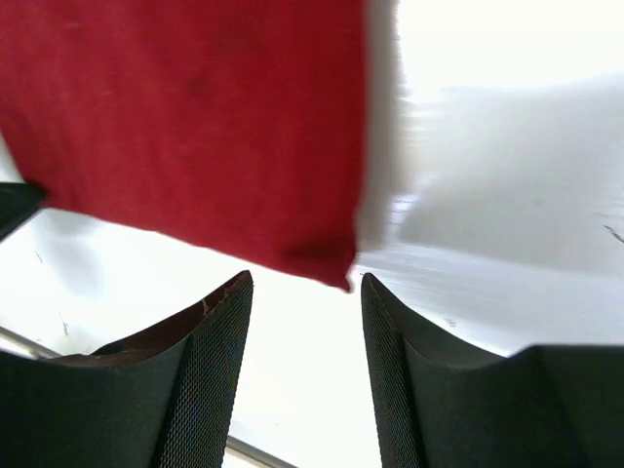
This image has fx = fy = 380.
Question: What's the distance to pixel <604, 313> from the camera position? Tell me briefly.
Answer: Approximately 13.6 centimeters.

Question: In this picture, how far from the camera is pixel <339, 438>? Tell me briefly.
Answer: That's 26.4 centimeters.

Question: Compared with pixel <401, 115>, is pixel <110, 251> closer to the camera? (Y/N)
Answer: N

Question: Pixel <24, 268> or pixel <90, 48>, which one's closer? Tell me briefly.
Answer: The nearer one is pixel <90, 48>.

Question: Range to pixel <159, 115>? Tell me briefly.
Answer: 17.8 centimeters, roughly.

